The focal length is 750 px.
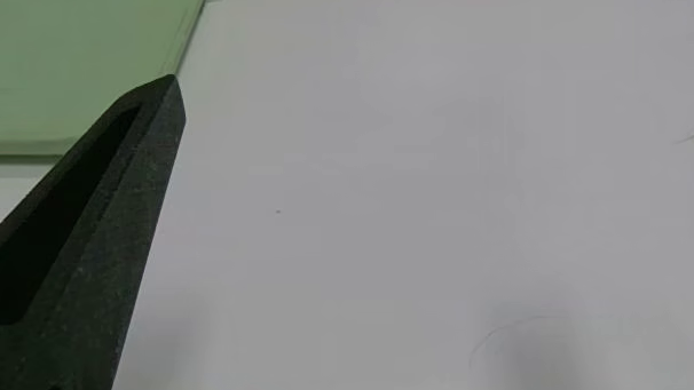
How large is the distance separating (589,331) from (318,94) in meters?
0.135

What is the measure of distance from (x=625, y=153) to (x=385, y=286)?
102 mm

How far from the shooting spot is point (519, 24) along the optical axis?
31.3cm

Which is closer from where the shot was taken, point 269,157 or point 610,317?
point 610,317

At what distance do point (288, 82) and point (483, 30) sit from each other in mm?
88

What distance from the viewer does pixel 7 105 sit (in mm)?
290

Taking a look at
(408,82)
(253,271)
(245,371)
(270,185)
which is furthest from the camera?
(408,82)

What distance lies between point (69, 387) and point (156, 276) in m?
0.154

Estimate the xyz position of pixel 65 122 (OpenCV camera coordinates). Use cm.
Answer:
(-10.3, -2.7, 28.1)

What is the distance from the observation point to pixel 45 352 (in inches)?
2.99

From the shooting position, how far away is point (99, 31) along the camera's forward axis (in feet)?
1.053

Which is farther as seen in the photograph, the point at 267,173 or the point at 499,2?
the point at 499,2

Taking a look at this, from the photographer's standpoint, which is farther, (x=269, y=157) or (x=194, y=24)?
(x=194, y=24)

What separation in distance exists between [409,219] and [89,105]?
0.133 m

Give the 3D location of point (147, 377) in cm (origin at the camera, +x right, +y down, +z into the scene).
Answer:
(-5.3, 4.9, 21.0)

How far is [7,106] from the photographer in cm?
28.9

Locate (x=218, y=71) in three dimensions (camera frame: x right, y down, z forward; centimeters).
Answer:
(-5.1, -5.0, 30.1)

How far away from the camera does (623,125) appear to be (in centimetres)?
26.6

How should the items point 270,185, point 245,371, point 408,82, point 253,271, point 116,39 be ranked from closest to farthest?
point 245,371, point 253,271, point 270,185, point 408,82, point 116,39

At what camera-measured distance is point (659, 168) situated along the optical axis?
0.251m

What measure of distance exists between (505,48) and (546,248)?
10.5cm

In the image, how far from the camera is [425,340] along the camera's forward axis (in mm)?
211

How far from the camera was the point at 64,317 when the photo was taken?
0.080 metres
